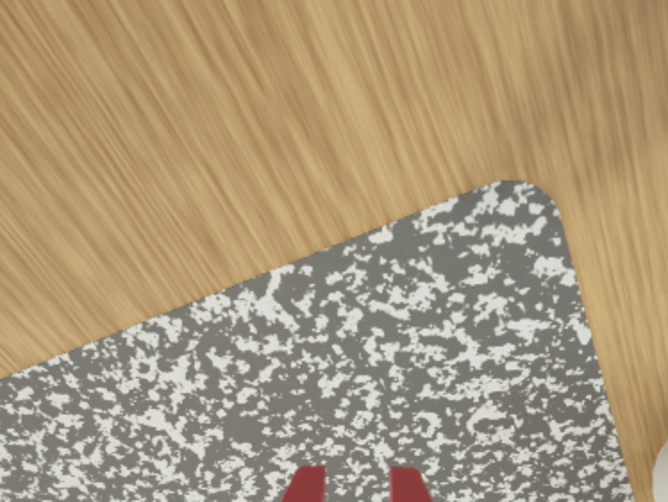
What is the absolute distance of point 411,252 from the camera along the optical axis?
5.67 inches

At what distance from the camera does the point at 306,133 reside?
0.435 feet

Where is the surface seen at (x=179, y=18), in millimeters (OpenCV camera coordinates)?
(-33, -49, 124)

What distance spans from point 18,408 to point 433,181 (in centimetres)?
14.6

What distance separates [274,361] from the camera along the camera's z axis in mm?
162

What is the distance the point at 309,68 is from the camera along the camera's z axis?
12.6cm

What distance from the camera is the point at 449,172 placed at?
5.31 inches

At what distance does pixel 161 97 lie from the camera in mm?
131

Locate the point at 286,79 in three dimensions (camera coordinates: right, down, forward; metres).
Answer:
(-0.010, -0.038, 0.128)

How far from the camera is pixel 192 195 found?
0.141 metres

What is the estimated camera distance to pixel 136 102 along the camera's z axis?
132mm

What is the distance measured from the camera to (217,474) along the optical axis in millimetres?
184

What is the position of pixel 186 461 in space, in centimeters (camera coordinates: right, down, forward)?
(-5.0, 7.2, 18.2)
